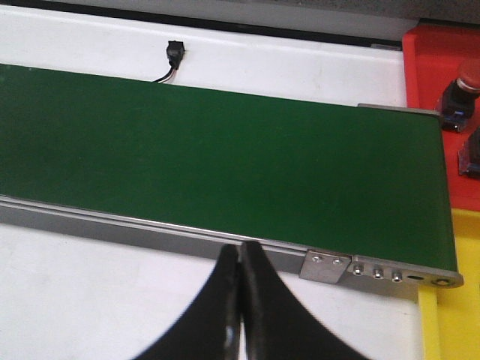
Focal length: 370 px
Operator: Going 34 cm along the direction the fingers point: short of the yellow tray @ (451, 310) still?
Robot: no
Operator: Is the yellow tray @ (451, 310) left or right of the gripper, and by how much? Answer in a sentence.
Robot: The horizontal offset in the image from the tool tip to the yellow tray @ (451, 310) is 7.1 in right.
